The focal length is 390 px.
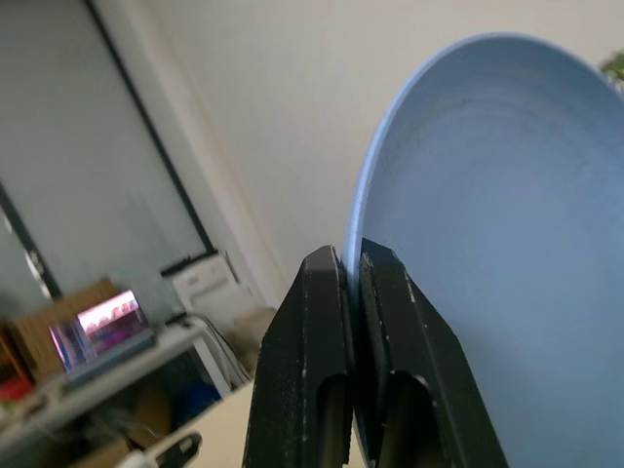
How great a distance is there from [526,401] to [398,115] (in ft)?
0.35

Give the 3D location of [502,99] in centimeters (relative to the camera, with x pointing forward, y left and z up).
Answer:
(14.1, -7.3, 5.0)

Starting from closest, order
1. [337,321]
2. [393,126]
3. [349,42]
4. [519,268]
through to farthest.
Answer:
1. [337,321]
2. [393,126]
3. [519,268]
4. [349,42]

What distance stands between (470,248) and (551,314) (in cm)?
4.7

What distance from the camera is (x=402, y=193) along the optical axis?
12.1cm

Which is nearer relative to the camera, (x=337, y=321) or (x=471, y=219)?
(x=337, y=321)

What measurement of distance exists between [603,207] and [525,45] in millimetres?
83

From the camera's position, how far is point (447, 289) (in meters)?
0.13

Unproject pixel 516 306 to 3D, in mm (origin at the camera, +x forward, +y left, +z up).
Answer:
(140, -77, -26)

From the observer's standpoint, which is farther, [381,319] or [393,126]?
[393,126]

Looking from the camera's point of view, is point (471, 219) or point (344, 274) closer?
point (344, 274)

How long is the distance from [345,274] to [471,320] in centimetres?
6.8

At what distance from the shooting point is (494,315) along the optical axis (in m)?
0.13

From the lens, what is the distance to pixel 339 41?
33.44 inches

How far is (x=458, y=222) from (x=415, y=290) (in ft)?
0.23

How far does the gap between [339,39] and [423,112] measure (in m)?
0.83

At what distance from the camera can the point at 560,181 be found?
0.527 feet

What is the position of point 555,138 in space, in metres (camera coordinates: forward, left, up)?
(0.157, -0.103, 0.040)

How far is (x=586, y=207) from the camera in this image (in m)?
0.17

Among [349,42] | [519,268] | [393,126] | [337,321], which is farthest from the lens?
[349,42]

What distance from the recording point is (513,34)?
0.13 meters

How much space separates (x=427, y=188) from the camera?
127 millimetres

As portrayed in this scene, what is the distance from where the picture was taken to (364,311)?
7.5 cm
